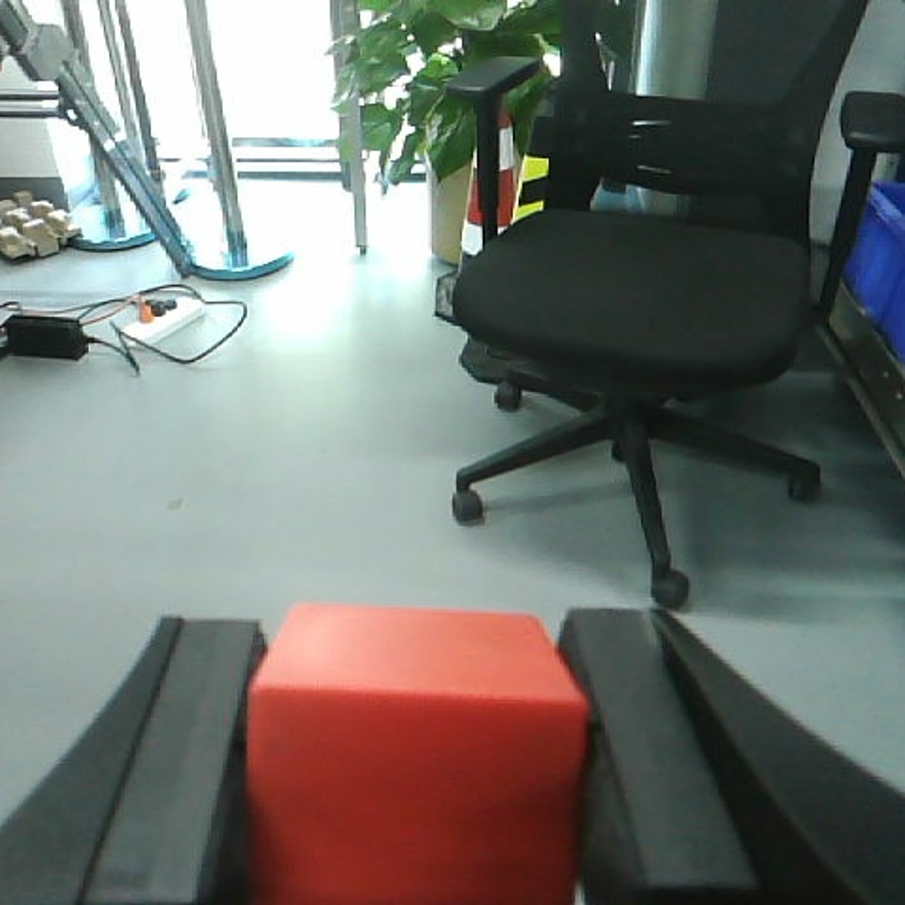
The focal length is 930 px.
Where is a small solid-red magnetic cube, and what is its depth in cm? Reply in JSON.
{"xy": [415, 736], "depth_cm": 9.0}
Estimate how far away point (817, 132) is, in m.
1.422
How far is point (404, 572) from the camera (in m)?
1.500
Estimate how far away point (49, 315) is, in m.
2.169
